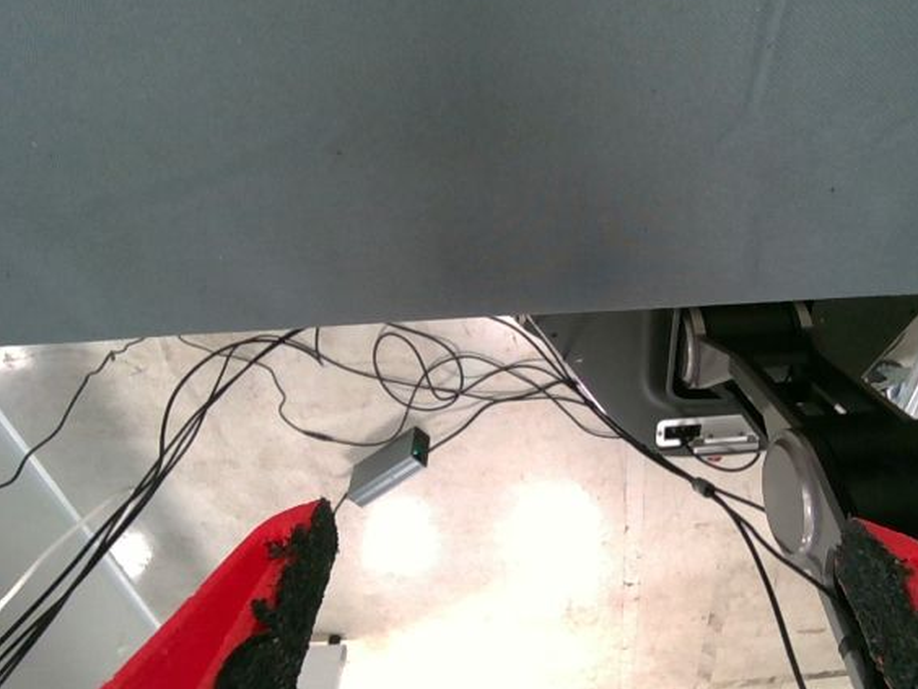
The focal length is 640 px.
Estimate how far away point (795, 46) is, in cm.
18.0
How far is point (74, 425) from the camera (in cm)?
141.6
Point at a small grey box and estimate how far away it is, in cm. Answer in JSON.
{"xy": [401, 458], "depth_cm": 140.1}
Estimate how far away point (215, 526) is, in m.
1.670
